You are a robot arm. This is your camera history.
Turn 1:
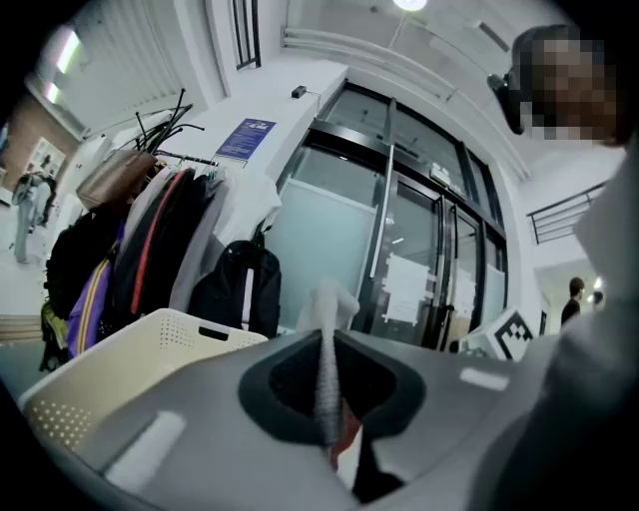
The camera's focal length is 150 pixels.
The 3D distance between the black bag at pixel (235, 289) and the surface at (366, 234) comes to 3.6 ft.
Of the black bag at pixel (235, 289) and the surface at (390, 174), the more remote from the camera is the surface at (390, 174).
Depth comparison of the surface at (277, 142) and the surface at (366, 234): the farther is the surface at (366, 234).
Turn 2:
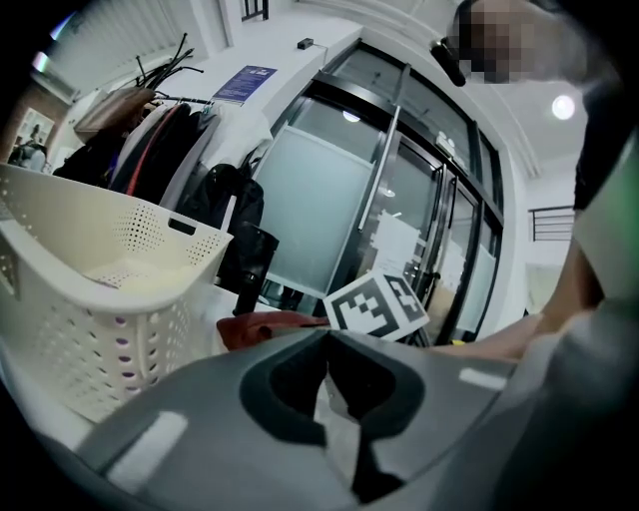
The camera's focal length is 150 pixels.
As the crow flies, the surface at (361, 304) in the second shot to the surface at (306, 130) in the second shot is 5.1 ft.
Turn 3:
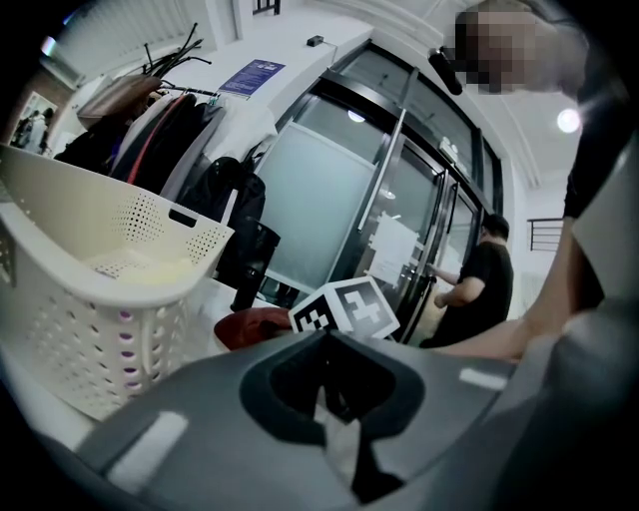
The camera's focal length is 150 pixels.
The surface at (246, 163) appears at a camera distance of 1.9 ft.
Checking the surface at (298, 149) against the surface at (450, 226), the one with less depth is the surface at (298, 149).
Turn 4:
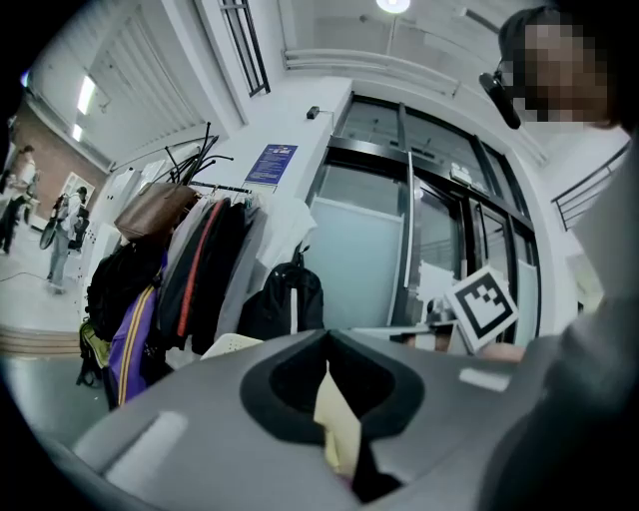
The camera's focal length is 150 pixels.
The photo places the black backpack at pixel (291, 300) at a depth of 2.1 ft.
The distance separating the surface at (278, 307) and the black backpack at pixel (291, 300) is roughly 0.4 ft.
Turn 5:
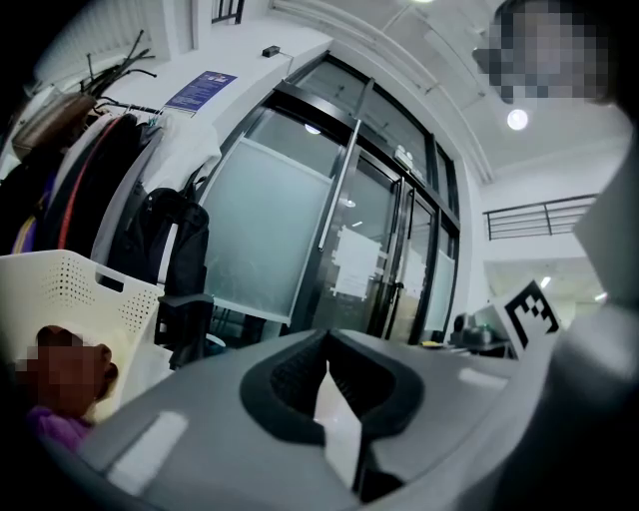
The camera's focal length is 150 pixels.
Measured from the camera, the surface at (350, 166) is 4.3 ft away.
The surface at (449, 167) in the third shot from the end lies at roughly 4.4 ft from the camera.
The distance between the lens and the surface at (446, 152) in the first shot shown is 6.7 ft.
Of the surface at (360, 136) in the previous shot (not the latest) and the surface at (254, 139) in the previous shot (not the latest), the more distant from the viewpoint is the surface at (360, 136) in the previous shot (not the latest).
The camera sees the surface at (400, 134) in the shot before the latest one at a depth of 5.4 ft.
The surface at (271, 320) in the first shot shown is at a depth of 1.7 ft.
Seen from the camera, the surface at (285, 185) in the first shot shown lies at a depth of 4.1 ft.
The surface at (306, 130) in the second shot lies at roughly 3.7 ft from the camera.
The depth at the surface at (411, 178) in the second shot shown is 4.2 ft.
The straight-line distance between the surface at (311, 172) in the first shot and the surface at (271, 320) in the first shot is 4.5 ft.
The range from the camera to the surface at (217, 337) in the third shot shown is 0.7 ft.
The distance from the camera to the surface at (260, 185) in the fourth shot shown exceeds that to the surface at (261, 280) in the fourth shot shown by 1.2 ft.
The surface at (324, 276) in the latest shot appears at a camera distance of 3.8 ft.
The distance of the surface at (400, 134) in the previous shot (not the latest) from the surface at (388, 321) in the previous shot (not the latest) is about 7.9 ft.
